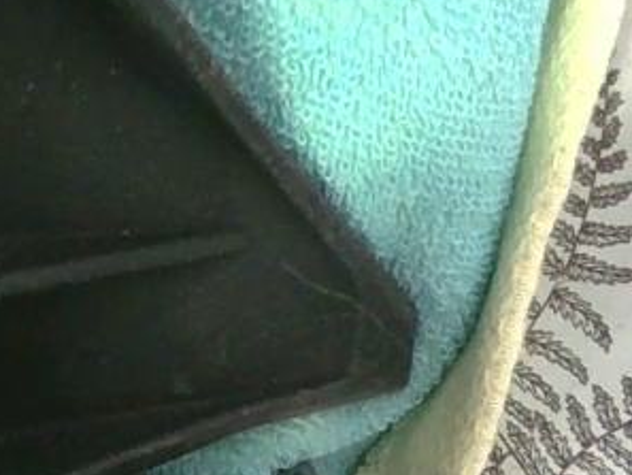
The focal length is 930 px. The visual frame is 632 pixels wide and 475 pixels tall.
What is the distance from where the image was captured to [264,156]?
10.3 centimetres

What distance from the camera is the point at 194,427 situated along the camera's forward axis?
0.104 m

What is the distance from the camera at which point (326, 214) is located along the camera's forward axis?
11.1 cm

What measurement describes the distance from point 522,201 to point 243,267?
0.166 ft

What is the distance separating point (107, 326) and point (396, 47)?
0.162ft

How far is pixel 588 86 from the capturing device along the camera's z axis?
136 millimetres

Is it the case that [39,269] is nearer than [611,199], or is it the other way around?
[39,269]

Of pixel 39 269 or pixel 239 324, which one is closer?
pixel 39 269

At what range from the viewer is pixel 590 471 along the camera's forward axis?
14.2cm

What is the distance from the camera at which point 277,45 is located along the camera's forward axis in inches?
4.34

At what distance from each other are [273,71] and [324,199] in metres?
0.016

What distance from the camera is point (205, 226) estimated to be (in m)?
0.102

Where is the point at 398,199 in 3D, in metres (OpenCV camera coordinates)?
(0.010, -0.005, 0.122)

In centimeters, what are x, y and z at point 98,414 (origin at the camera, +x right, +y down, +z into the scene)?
(-2.4, 2.0, 9.9)

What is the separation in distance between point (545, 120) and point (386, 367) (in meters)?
0.043

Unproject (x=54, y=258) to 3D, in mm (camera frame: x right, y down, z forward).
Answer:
(-26, 2, 89)

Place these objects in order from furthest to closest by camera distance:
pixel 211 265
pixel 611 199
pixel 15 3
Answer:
pixel 611 199 > pixel 211 265 > pixel 15 3

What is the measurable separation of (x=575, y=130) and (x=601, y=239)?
0.053 ft

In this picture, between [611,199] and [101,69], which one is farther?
[611,199]

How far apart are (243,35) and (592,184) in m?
0.059

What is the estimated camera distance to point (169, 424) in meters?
0.103

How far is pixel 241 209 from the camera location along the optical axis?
10.4cm

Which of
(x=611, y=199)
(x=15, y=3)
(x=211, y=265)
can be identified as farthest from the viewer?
(x=611, y=199)
